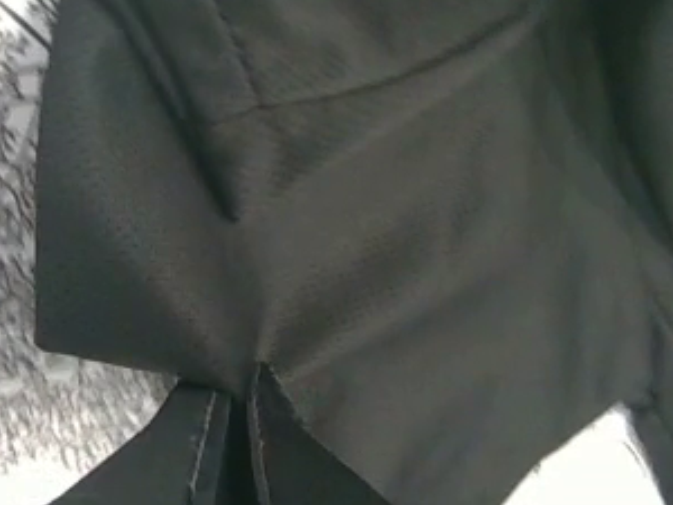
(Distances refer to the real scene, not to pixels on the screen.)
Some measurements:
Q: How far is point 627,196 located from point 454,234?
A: ~4.4 centimeters
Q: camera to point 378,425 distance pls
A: It's roughly 17.6 centimeters from the lens.
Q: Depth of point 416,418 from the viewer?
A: Estimated at 18.2 centimeters.
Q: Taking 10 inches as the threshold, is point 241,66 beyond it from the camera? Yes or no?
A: No.
